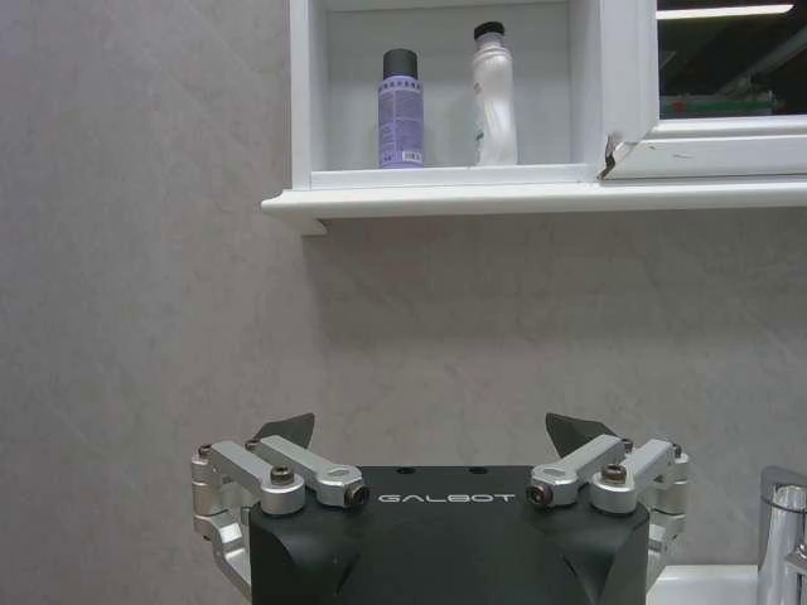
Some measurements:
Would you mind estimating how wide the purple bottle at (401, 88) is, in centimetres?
Approx. 4.2 centimetres
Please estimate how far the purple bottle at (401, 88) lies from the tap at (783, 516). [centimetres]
Approx. 52.0 centimetres
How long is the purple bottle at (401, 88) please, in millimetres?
Approx. 115 millimetres
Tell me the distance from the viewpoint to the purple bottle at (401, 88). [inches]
Approx. 18.3 inches
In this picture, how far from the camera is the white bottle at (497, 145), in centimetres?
Approx. 46.7 centimetres
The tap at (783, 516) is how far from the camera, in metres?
Approx. 0.437 metres
